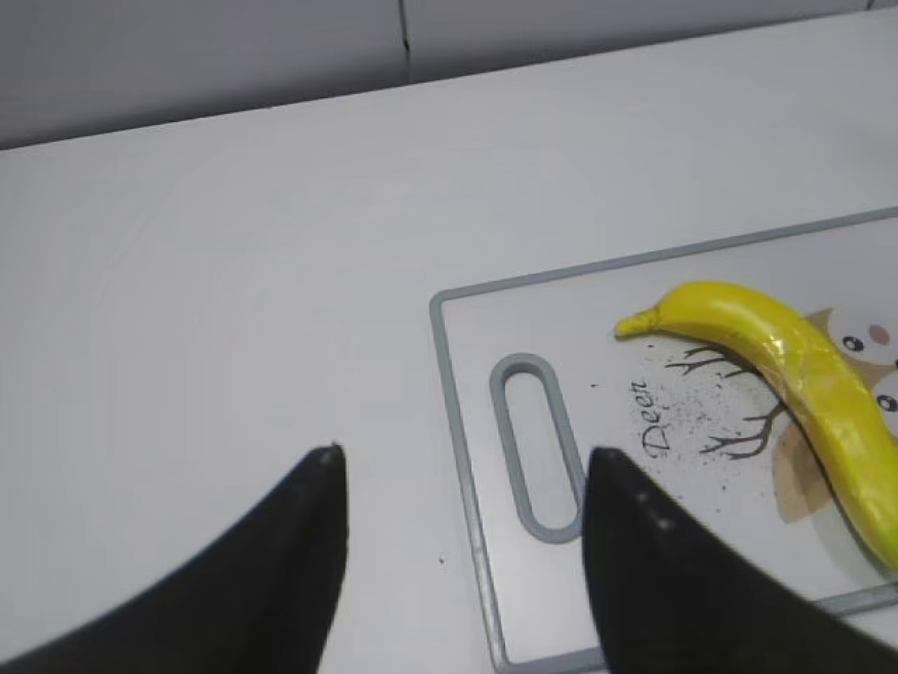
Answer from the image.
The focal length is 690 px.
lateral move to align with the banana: right by 16.4 centimeters
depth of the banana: 38.4 centimeters
